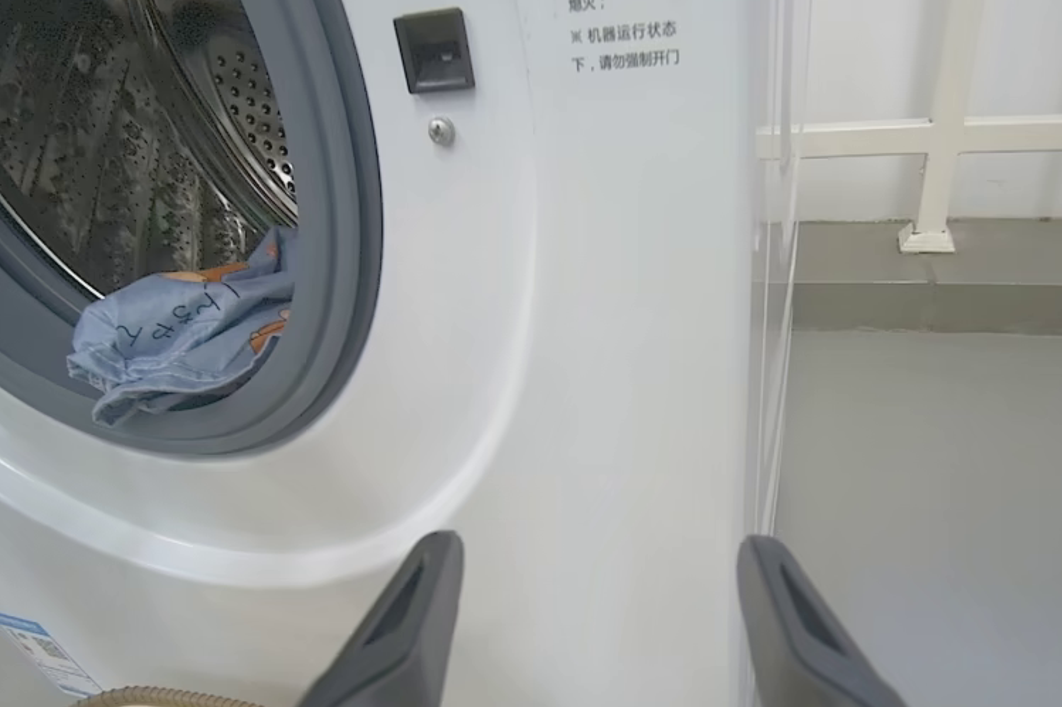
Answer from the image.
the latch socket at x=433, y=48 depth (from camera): 8.0 inches
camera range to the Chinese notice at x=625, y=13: 6.6 inches
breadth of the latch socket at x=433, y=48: 0.8 inches
